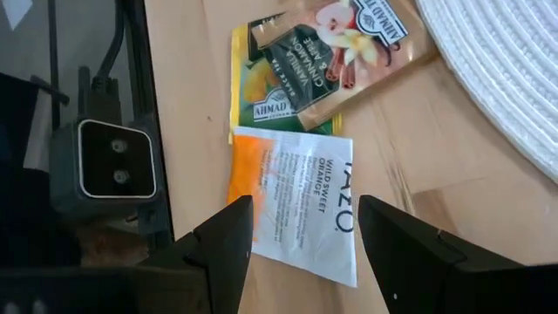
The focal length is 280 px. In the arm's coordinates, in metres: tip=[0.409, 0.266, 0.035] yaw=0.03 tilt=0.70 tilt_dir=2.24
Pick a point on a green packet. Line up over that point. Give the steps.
Green packet: pixel (279, 92)
Where the gripper would land: (335, 205)
Error right in the image ≈ -0.026 m
Error up in the image ≈ 0.060 m
Image right, in the arm's axes = (cos(yaw), sin(yaw)) = (cos(0.03), sin(0.03)) = (1.000, 0.030)
Image up, in the arm's axes = (-sin(yaw), cos(yaw)) = (-0.030, 1.000)
Move = error right × image right + error up × image up = -0.026 × (1.000, 0.030) + 0.060 × (-0.030, 1.000) = (-0.028, 0.059) m
Goal = tip + move = (0.409, 0.266) + (-0.028, 0.059) = (0.381, 0.325) m
Distance to move = √((-0.028)² + 0.059²) = 0.065 m
Lined up already (within 0.02 m)? 0.065 ≥ 0.02, so no
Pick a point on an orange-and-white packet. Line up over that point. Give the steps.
Orange-and-white packet: pixel (296, 208)
Where the gripper would land: (335, 205)
Error right in the image ≈ -0.020 m
Error up in the image ≈ -0.001 m
Image right, in the arm's axes = (cos(yaw), sin(yaw)) = (cos(0.03), sin(0.03)) = (1.000, 0.030)
Image up, in the arm's axes = (-sin(yaw), cos(yaw)) = (-0.030, 1.000)
Move = error right × image right + error up × image up = -0.020 × (1.000, 0.030) + (-0.001) × (-0.030, 1.000) = (-0.020, -0.002) m
Goal = tip + move = (0.409, 0.266) + (-0.020, -0.002) = (0.389, 0.264) m
Distance to move = √((-0.020)² + (-0.002)²) = 0.02010 m
Lined up already (within 0.02 m)? 0.02010 ≥ 0.02, so no
